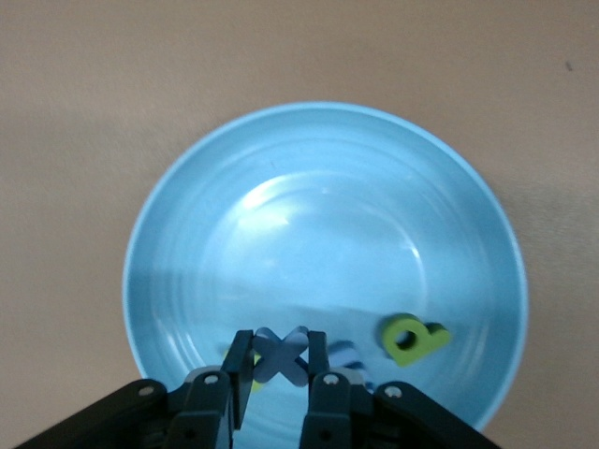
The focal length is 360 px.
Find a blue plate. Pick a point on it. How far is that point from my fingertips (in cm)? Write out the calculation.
Where the fingertips would meet: at (279, 365), depth ~ 16.4 cm
Blue plate: at (328, 217), depth ~ 19.6 cm
Forward = object depth - fingertip depth = 19.6 - 16.4 = 3.2 cm
Right of the fingertips ~ 2.4 cm
Down from the fingertips ~ -6.8 cm
Straight-line distance = sqrt(forward**2 + right**2 + down**2) = sqrt(3.2**2 + 2.4**2 + (-6.8)**2) = 7.9 cm
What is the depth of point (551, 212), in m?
0.190
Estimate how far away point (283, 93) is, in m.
0.197
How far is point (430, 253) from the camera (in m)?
0.192
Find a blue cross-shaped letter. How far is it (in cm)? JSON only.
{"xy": [279, 354], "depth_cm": 14.9}
